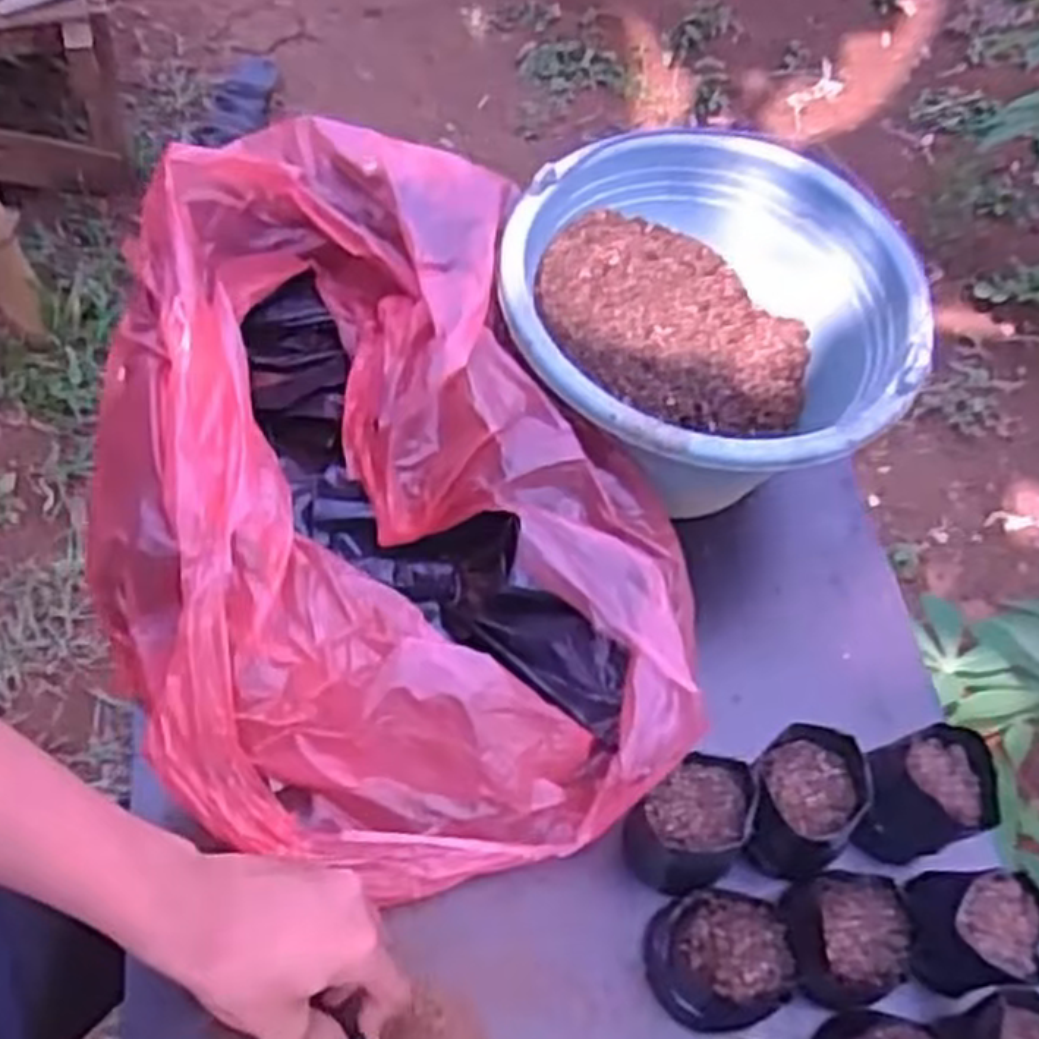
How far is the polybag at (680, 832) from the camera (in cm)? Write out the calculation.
Endpoints: (689, 755), (689, 892)
Actual span ≈ 7.6 cm
Span in pixels = 892 - 755 = 137 px
Focal length ≈ 1110 px
Depth = focal length * actual span / span in pixels = 1110 * 7.6 / 137 = 61.6 cm
